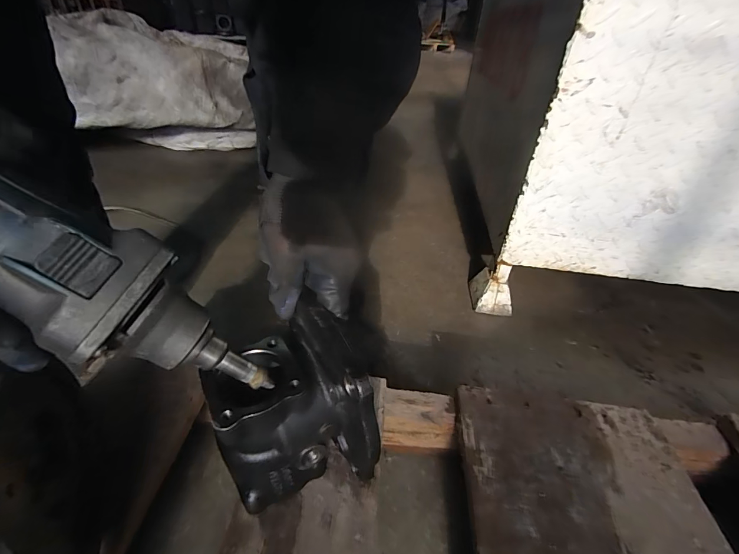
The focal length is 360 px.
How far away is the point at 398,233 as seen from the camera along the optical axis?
3.092 ft

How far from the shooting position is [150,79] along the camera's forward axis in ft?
3.94

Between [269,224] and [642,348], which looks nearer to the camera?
[269,224]

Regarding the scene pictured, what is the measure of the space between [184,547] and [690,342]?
34.58 inches

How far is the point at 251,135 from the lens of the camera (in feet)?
4.65

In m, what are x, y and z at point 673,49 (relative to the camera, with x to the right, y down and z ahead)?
(0.388, -0.290, 0.463)

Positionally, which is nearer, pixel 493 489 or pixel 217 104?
pixel 493 489

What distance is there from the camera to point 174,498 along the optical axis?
419 millimetres

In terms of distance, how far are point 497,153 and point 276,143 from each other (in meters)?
0.63

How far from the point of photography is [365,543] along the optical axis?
0.30 meters

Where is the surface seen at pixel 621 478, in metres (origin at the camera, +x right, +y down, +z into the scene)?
(0.247, 0.198, 0.356)

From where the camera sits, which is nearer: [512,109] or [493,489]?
[493,489]

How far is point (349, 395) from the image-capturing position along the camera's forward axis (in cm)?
26.0

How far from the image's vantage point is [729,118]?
498mm

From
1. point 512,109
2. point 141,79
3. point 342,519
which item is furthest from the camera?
point 141,79

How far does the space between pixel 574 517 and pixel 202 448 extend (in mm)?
420

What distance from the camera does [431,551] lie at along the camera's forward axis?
15.34 inches

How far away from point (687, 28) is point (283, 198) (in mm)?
549

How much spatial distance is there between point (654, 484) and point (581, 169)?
42.1 cm

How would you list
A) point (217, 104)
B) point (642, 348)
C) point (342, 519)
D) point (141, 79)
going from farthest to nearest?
point (217, 104) > point (141, 79) > point (642, 348) > point (342, 519)

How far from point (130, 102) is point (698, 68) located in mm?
1415

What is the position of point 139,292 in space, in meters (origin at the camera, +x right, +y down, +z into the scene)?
(-0.106, 0.007, 0.168)

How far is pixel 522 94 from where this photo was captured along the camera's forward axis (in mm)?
695
